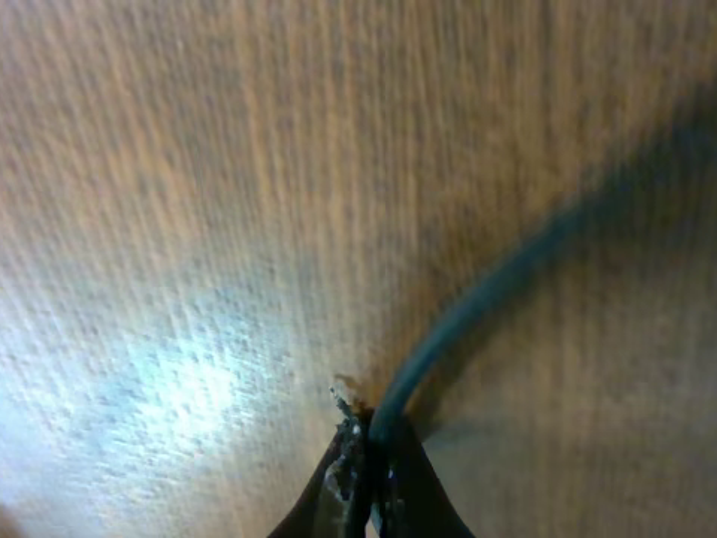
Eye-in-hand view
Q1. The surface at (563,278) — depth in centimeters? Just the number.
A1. 7.5

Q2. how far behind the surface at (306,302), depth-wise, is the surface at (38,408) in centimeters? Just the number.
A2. 2.2

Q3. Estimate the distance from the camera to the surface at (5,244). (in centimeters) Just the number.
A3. 8.5

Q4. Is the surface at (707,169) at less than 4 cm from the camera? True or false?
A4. False.

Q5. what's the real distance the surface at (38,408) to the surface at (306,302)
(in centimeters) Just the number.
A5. 6.7

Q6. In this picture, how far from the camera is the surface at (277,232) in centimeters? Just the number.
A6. 7.7

